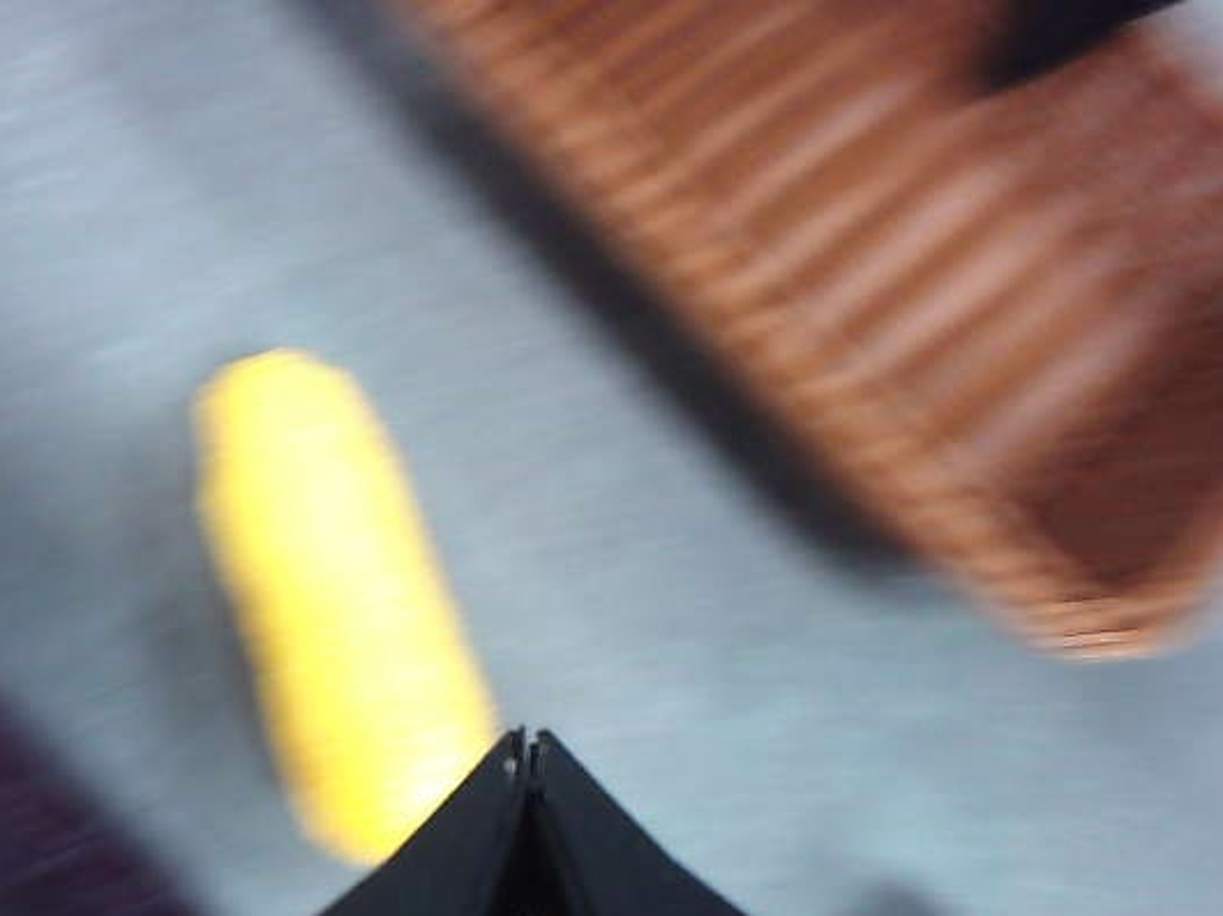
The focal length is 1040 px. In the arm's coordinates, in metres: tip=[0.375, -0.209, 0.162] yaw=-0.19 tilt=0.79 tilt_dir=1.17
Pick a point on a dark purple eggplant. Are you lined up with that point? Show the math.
Dark purple eggplant: at (65, 889)
Spot straight below the gripper: (405, 888)
Offset right in the picture ≈ -0.078 m
Offset up in the picture ≈ -0.003 m
Picture right, in the arm's axes = (cos(yaw), sin(yaw)) = (cos(-0.19), sin(-0.19)) = (0.982, -0.189)
Picture up, in the arm's axes = (-sin(yaw), cos(yaw)) = (0.189, 0.982)
Move = offset right · picture right + offset up · picture up = -0.078 · (0.982, -0.189) + (-0.003) · (0.189, 0.982) = (-0.077, 0.012) m
Goal = tip + move = (0.375, -0.209) + (-0.077, 0.012) = (0.298, -0.197) m
Length of the move = √((-0.077)² + 0.012²) = 0.078 m
Lined up (within 0.02 m)? 0.078 ≥ 0.02, so no
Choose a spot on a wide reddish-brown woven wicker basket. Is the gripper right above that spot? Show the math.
Wide reddish-brown woven wicker basket: at (984, 289)
Spot straight below the gripper: (405, 888)
Offset right in the picture ≈ 0.191 m
Offset up in the picture ≈ 0.204 m
Picture right, in the arm's axes = (cos(yaw), sin(yaw)) = (cos(-0.19), sin(-0.19)) = (0.982, -0.189)
Picture up, in the arm's axes = (-sin(yaw), cos(yaw)) = (0.189, 0.982)
Move = offset right · picture right + offset up · picture up = 0.191 · (0.982, -0.189) + 0.204 · (0.189, 0.982) = (0.226, 0.164) m
Goal = tip + move = (0.375, -0.209) + (0.226, 0.164) = (0.601, -0.045) m
Length of the move = √(0.226² + 0.164²) = 0.279 m
Lined up (within 0.02 m)? 0.279 ≥ 0.02, so no
